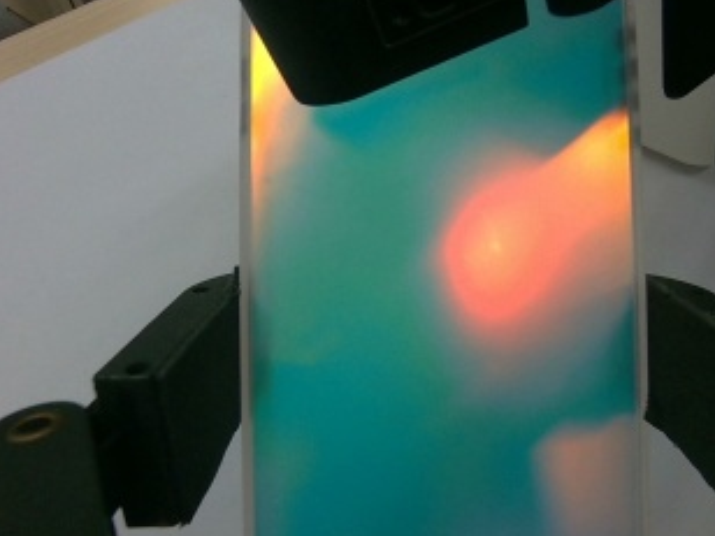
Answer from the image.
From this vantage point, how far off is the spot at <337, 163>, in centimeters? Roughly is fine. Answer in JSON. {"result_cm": 8}
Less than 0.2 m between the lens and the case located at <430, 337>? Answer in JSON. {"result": true}
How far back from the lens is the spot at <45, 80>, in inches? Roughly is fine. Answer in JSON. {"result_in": 13}
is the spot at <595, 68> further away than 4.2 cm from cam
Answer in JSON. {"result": true}
